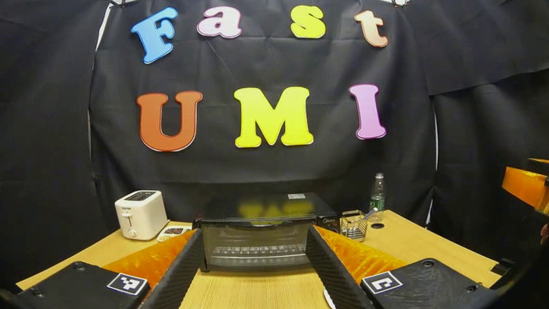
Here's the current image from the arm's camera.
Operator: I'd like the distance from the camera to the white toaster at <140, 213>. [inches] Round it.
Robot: 24 inches.
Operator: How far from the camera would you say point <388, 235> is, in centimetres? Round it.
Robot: 66 centimetres.
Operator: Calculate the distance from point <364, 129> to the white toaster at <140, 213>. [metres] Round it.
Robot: 1.01 metres.
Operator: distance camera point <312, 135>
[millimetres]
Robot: 1002 millimetres.
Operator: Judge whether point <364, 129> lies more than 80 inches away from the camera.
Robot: No.
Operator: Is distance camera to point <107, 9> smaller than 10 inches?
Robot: No.
